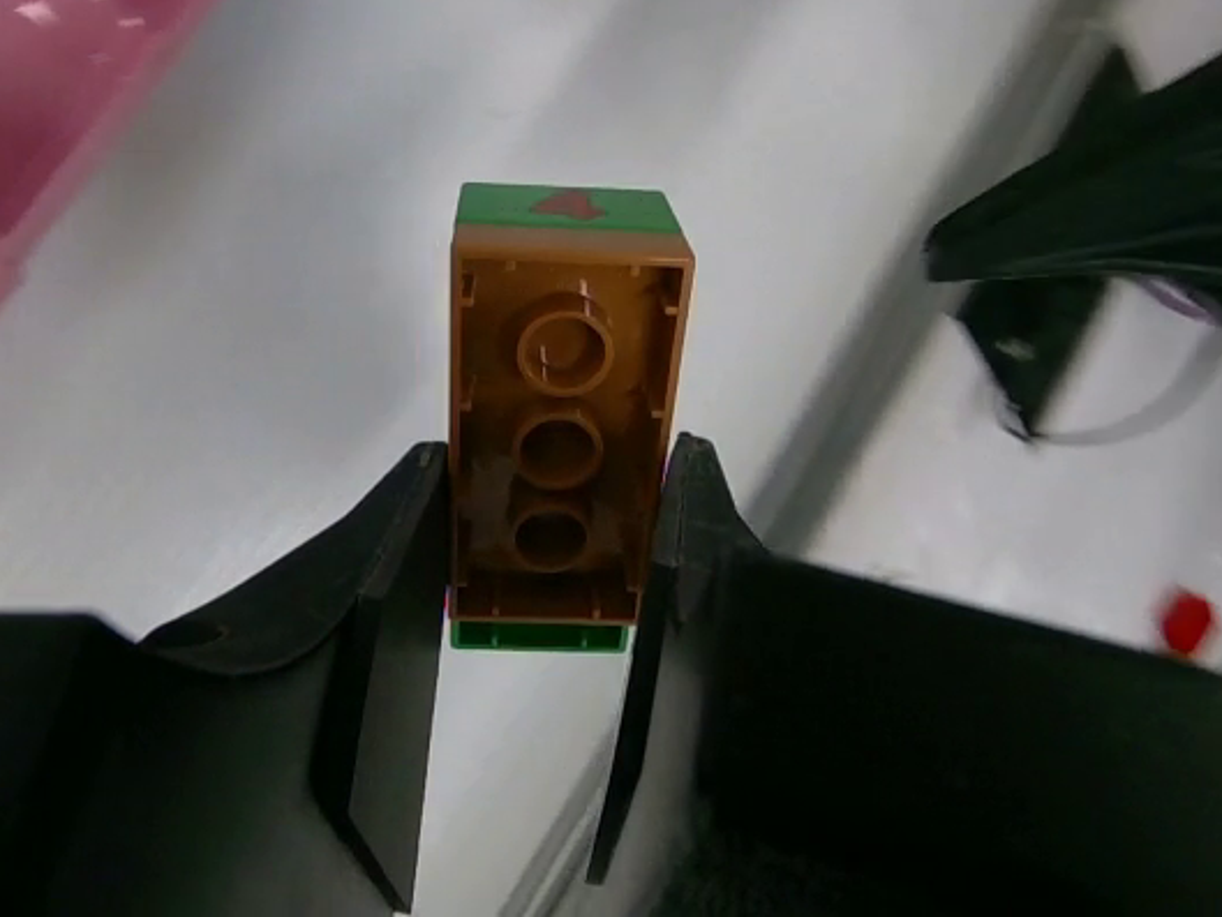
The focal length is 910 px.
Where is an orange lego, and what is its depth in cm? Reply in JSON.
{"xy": [569, 276], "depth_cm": 12.3}
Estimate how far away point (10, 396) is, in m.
0.23
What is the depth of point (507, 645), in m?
0.15
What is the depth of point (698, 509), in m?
0.11
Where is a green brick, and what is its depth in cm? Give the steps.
Location: (513, 206)
Opposite edges: (461, 203), (673, 212)
Span in pixels = sqrt((673 - 461)**2 + (212 - 203)**2) = 212 px
Actual span ~ 3.2 cm
Distance = focal length * actual span / span in pixels = 910 * 3.2 / 212 = 13.7 cm
